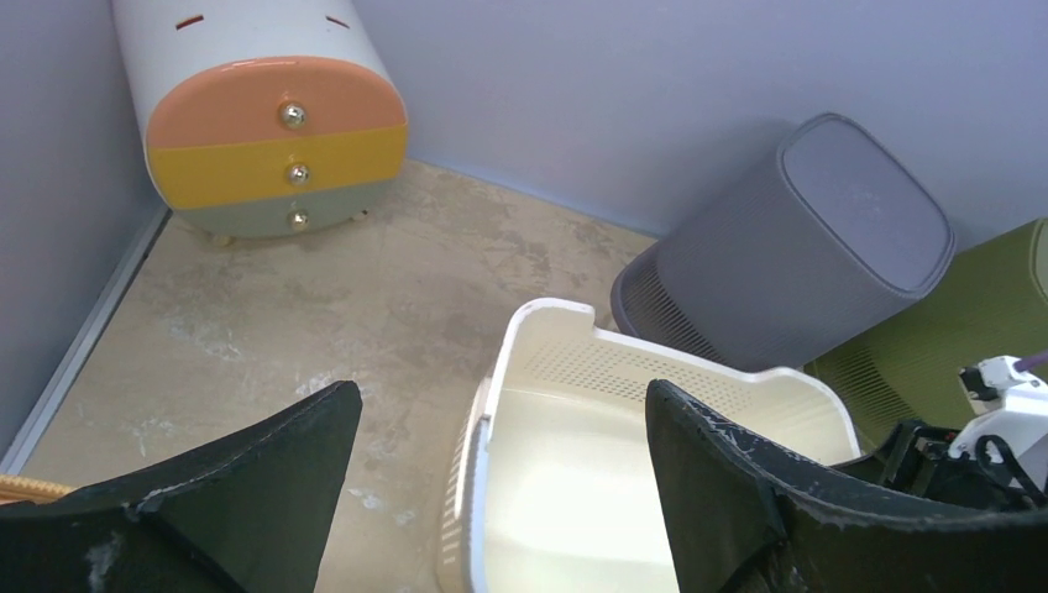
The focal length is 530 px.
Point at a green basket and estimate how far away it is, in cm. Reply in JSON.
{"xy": [980, 318], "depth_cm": 60.9}
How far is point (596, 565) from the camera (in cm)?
57.4
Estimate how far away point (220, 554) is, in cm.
7.9
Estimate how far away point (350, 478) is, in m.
0.529
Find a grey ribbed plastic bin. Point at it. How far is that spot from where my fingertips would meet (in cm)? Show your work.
Where the fingertips would meet: at (504, 388), depth ≈ 14.8 cm
Grey ribbed plastic bin: at (813, 250), depth ≈ 49.7 cm
Ahead = object depth − fingertip depth = 49.7 − 14.8 = 34.9 cm
Right of the fingertips ≈ 27.3 cm
Down from the fingertips ≈ -7.3 cm
Straight-line distance = √(ahead² + right² + down²) = √(34.9² + 27.3² + (-7.3)²) = 44.9 cm
